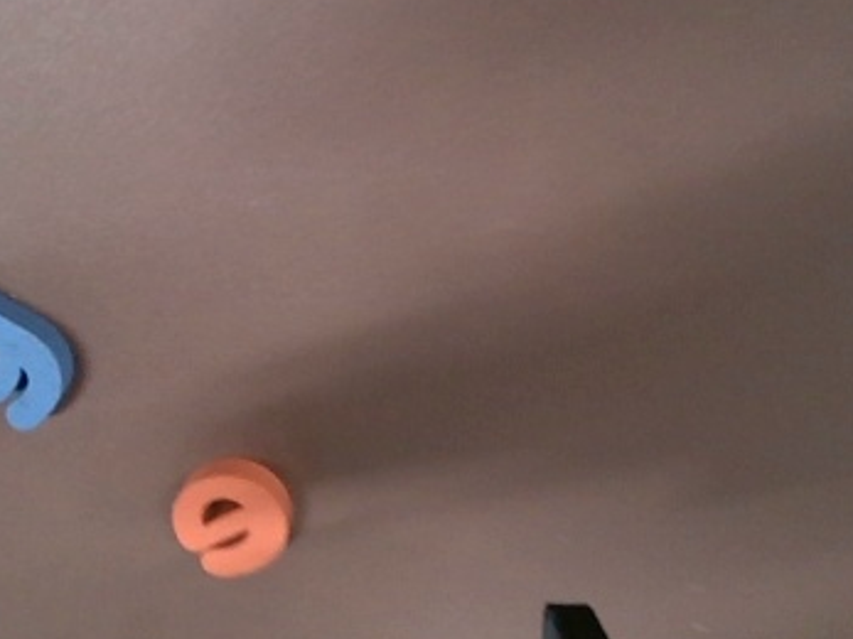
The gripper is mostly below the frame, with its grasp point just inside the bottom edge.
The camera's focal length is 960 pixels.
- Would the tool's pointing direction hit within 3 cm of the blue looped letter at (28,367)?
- no
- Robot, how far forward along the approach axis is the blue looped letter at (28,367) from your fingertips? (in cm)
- approximately 4.2 cm
